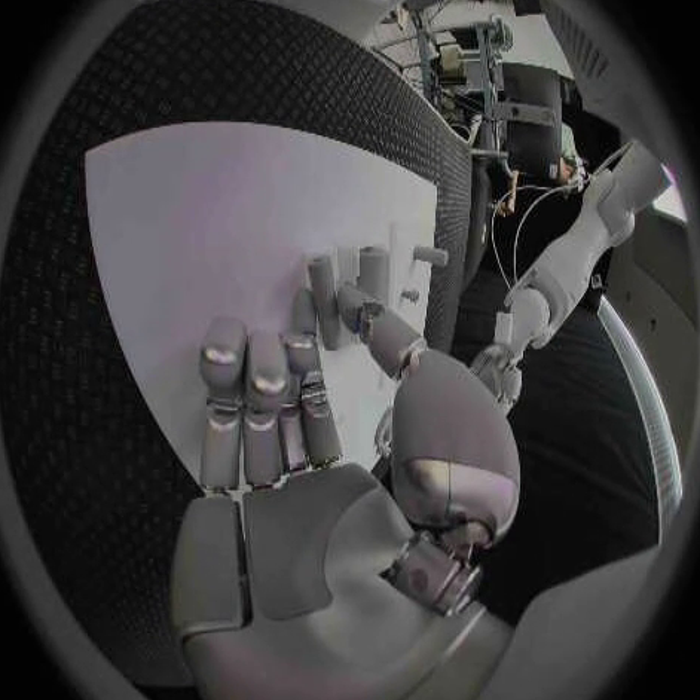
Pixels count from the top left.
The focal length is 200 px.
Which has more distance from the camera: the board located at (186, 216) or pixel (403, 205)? Pixel (403, 205), I'd say.
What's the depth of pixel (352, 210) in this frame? It's roughly 14.4 centimetres from the lens.
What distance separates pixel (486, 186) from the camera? Approximately 104.8 centimetres.
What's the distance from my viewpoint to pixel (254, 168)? Pixel (254, 168) sits about 8.2 centimetres away.
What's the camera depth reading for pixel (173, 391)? Maybe 7.8 centimetres.
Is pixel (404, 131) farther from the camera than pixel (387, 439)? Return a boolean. false
